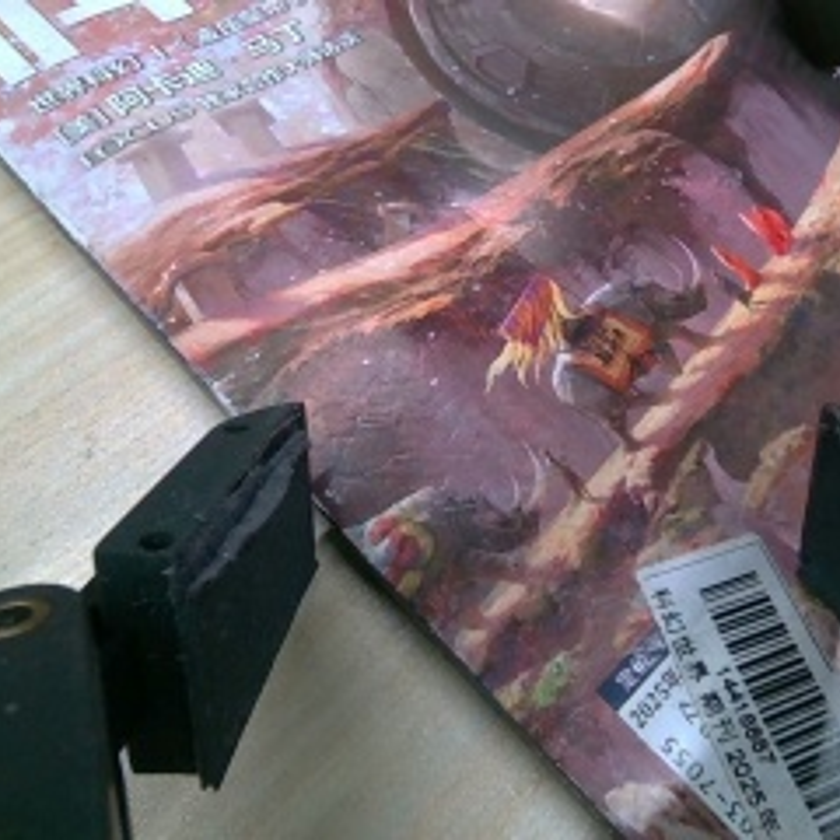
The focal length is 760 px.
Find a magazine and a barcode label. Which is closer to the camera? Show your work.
Magazine: at (551, 232), depth ≈ 14.1 cm
Barcode label: at (810, 778), depth ≈ 9.8 cm
Depths: 9.8 < 14.1
Answer: barcode label
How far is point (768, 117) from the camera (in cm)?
16.0
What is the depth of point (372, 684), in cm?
10.0
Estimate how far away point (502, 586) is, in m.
0.108
